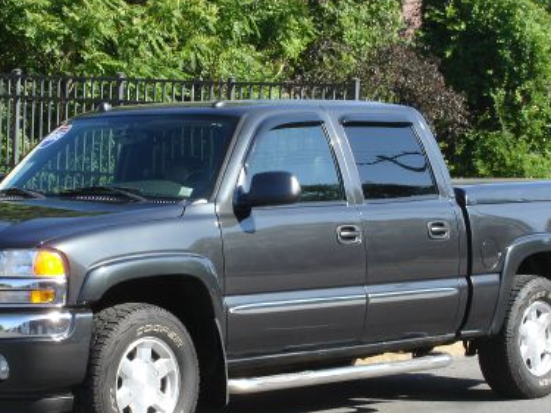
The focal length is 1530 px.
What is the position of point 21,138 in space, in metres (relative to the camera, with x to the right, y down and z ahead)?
(-3.44, -0.92, 20.67)

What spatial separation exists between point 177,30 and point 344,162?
20.6 meters

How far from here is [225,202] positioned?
8440 millimetres

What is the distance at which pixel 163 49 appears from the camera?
29.0 meters

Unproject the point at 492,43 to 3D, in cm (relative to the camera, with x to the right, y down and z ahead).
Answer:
(483, -362, 3448)

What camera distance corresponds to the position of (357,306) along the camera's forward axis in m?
8.99

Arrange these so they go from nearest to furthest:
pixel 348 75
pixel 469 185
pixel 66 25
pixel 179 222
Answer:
pixel 179 222 → pixel 469 185 → pixel 66 25 → pixel 348 75

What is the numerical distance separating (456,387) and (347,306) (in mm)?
2568

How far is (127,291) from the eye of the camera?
8.18 meters

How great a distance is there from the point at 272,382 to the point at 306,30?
83.3 ft

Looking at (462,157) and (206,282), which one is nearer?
(206,282)

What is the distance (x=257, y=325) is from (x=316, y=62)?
2581cm

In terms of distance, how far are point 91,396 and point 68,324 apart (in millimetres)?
403

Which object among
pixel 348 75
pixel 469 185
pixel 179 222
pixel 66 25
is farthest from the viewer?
pixel 348 75

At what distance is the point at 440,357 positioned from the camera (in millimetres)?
9666

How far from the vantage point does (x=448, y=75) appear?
3492 centimetres

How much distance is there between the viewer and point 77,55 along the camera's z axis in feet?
92.9

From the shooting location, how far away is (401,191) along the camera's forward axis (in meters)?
9.60

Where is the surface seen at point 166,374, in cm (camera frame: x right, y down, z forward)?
(-57, 88, 805)

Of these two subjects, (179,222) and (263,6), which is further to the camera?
(263,6)

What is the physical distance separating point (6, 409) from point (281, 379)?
5.48ft

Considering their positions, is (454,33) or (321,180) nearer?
(321,180)

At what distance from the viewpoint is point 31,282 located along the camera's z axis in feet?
24.7
